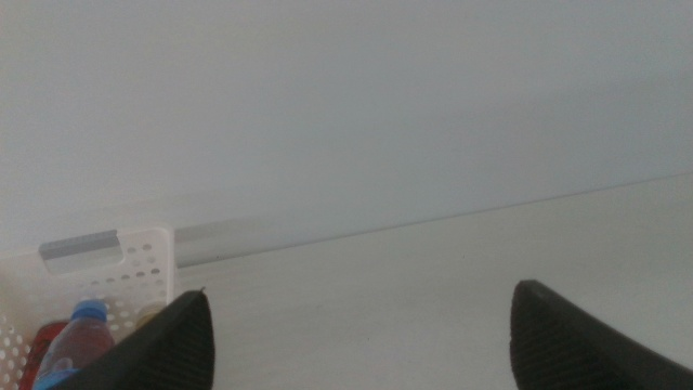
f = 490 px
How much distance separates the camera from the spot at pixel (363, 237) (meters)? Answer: Its depth is about 0.695 metres.
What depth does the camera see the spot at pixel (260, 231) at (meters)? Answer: 0.663 metres or so.
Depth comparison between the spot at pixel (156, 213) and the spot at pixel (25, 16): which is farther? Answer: The spot at pixel (156, 213), it's more distant.
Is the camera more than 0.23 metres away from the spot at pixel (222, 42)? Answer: yep
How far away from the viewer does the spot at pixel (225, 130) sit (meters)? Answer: Close to 0.569 metres.
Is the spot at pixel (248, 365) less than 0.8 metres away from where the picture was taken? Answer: yep
